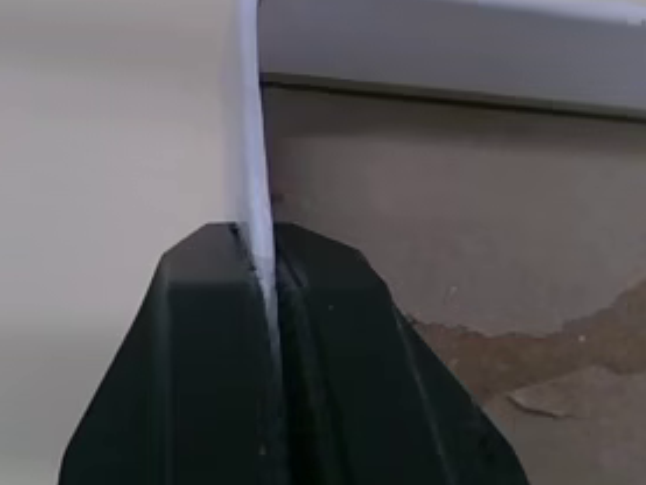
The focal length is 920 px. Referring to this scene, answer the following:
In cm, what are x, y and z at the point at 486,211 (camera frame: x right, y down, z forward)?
(2.1, -0.4, 12.5)

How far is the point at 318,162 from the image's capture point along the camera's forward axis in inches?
4.73

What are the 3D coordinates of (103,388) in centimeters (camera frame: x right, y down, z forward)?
(-1.7, 1.1, 6.9)

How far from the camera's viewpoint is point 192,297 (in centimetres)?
7.5

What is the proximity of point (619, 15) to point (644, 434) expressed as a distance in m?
0.053

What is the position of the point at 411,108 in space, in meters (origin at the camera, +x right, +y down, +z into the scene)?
(0.012, -0.018, 0.128)

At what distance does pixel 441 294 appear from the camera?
118 millimetres

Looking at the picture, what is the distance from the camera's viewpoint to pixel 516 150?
5.17 inches

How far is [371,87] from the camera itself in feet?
0.411

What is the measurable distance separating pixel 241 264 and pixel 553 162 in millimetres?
65

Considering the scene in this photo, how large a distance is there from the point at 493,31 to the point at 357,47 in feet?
0.057

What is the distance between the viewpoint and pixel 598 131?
138 millimetres

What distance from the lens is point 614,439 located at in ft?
0.387

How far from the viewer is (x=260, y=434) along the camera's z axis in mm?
64

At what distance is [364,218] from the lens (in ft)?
0.389

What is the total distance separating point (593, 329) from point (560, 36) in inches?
1.49
